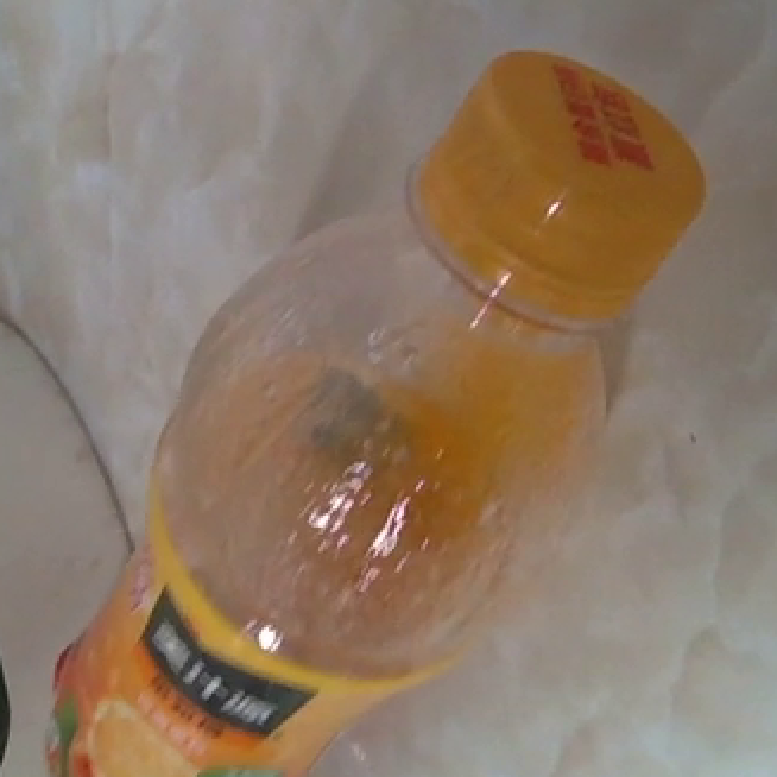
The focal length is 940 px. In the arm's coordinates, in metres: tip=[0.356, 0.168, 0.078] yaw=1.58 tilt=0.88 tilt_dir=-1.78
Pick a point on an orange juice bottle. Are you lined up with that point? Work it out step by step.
Orange juice bottle: pixel (369, 504)
Where the gripper would land, going straight down: (750, 480)
Error right in the picture ≈ -0.031 m
Error up in the picture ≈ 0.000 m
Picture right, in the arm's axes = (cos(yaw), sin(yaw)) = (cos(1.58), sin(1.58)) = (-0.009, 1.000)
Picture up, in the arm's axes = (-sin(yaw), cos(yaw)) = (-1.000, -0.009)
Move = error right × picture right + error up × picture up = -0.031 × (-0.009, 1.000) + 0.000 × (-1.000, -0.009) = (0.000, -0.031) m
Goal = tip + move = (0.356, 0.168) + (0.000, -0.031) = (0.356, 0.137) m
Length of the move = √(0.000² + (-0.031)²) = 0.031 m
Lined up (within 0.02 m)? 0.031 ≥ 0.02, so no
